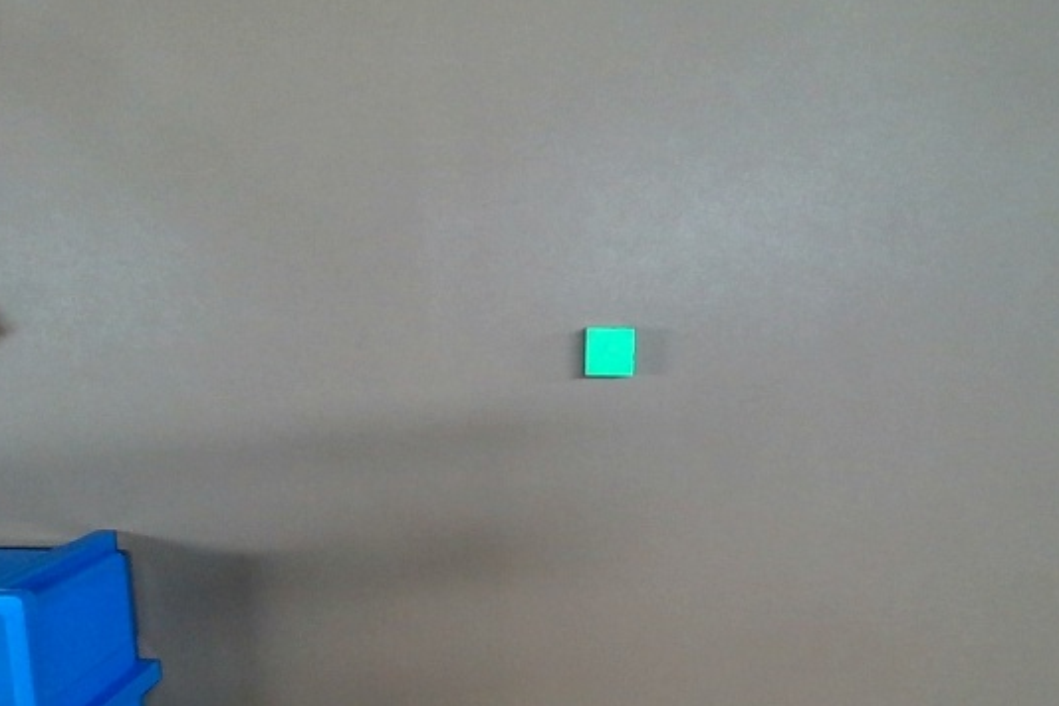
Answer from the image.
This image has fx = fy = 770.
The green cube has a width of 37 mm.
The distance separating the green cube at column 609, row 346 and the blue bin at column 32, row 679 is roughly 448 mm.
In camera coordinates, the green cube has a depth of 558 mm.
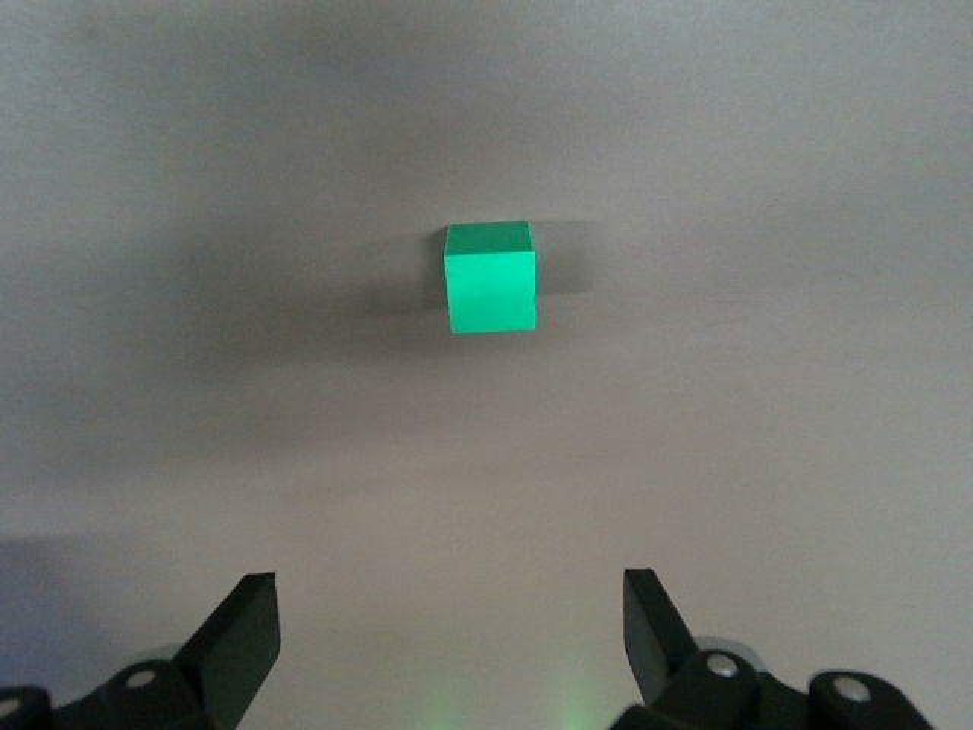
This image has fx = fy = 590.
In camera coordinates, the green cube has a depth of 227 mm.
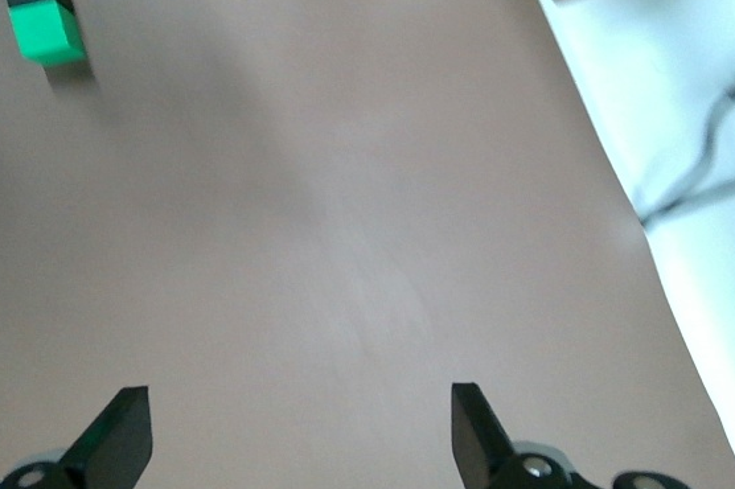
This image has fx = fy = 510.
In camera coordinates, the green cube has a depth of 371 mm.
